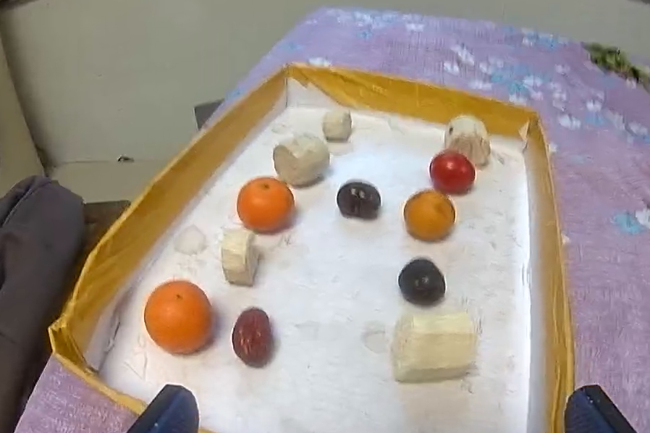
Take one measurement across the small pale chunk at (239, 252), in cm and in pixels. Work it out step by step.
Actual span: about 3.0 cm
Opposite edges: (239, 229), (239, 285)
Span in the image = 285 - 229 = 56 px
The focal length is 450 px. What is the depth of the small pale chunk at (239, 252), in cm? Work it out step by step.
Depth = focal length * actual span / span in the image = 450 * 3.0 / 56 = 24.1 cm
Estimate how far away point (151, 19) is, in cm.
121.9
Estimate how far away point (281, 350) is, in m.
0.212
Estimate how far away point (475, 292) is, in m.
0.251
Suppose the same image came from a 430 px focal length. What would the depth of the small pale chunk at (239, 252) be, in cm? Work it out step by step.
Depth = focal length * actual span / span in the image = 430 * 3.0 / 56 = 23.0 cm
